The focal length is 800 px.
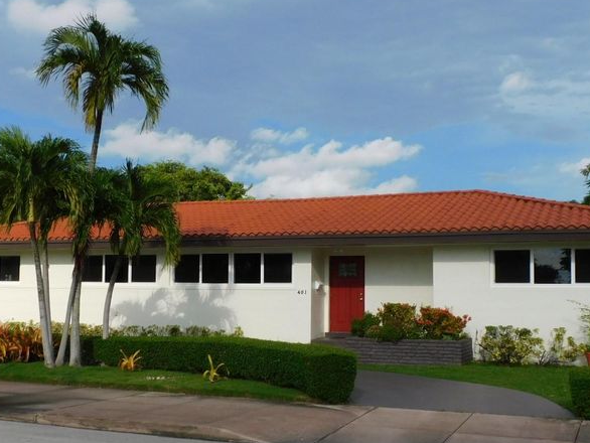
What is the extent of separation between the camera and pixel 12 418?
12.0 metres

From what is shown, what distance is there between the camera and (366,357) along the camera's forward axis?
1896 centimetres

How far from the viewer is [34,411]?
39.7 ft

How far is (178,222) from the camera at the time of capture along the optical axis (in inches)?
710

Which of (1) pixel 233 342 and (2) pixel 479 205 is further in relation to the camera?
(2) pixel 479 205

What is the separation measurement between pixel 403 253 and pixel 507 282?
3014 mm

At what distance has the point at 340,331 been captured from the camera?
21.8 metres

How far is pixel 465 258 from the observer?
774 inches

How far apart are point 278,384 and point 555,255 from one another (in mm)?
8087

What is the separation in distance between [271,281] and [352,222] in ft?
8.77

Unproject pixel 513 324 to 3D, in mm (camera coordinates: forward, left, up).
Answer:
(19071, -5127, -2430)

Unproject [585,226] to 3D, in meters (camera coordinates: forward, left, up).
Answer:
(17.86, -6.31, -0.11)

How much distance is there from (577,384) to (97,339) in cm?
1022

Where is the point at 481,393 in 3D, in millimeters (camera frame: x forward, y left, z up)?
(14269, -3291, -3035)

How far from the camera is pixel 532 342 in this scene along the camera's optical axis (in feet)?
61.0

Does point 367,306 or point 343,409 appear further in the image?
point 367,306

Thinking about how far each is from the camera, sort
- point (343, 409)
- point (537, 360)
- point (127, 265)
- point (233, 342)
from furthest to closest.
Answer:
point (127, 265)
point (537, 360)
point (233, 342)
point (343, 409)

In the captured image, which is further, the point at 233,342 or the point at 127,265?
the point at 127,265

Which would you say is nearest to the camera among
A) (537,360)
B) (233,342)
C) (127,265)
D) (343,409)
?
(343,409)

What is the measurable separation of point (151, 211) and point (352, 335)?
20.0 ft

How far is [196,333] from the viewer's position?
846 inches

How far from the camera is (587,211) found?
19380 millimetres

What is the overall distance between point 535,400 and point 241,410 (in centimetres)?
494
